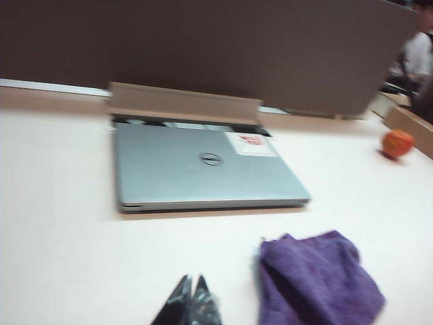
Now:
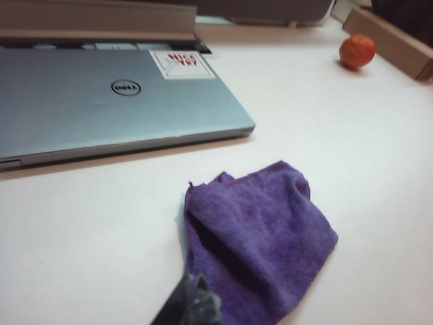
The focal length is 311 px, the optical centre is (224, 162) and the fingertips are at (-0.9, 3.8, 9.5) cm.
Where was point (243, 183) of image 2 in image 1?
[305, 243]
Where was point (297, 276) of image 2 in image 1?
out of view
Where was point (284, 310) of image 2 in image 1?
out of view
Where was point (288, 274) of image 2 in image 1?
[345, 323]
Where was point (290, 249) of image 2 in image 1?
[346, 303]
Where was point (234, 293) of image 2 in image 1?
out of view
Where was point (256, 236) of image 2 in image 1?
[318, 288]
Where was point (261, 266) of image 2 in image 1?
[325, 309]
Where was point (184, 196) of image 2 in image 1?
[256, 249]
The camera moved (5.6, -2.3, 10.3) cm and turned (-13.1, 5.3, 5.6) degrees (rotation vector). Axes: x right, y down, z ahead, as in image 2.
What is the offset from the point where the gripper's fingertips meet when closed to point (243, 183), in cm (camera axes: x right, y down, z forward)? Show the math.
Match in image 1: (305, 243)
Lens distortion: small
Without the rotation = (305, 243) rotated by (13.1, -5.3, -5.6) degrees = (277, 163)
Parallax in x = 277 - 243 = 34 px
Pixels from centre = 277 - 224 = 53 px
Depth = (focal length * move right - pixels from centre * move ahead) / parallax = (311 * 5.6 - 53 * 10.3) / 34 = (1741.6 - 545.9) / 34 = 1195.7 / 34 = 35.2 cm
Right of the camera = (x - centre x) * depth / focal length = (243 - 224) * 35.2 / 311 = 2.2 cm
Down from the camera = (y - centre y) * depth / focal length = (183 - 162) * 35.2 / 311 = 2.4 cm
Offset = (right, down, depth) - fingertips = (2.2, 2.4, 35.2) - (-0.9, 3.8, 9.5) = (3.1, -1.4, 25.7) cm
Between the fingers? no
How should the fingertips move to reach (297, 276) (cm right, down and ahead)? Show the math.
Match in image 1: out of view, so can't triangulate
Depth by eye: about 29.9 cm
Right of the camera = (x - centre x) * depth / focal length = (297 - 224) * 29.9 / 311 = 7.0 cm
Down from the camera = (y - centre y) * depth / focal length = (276 - 162) * 29.9 / 311 = 11.0 cm
Offset = (right, down, depth) - fingertips = (7.0, 11.0, 29.9) - (-0.9, 3.8, 9.5) = (7.9, 7.2, 20.4) cm
Between the fingers? no
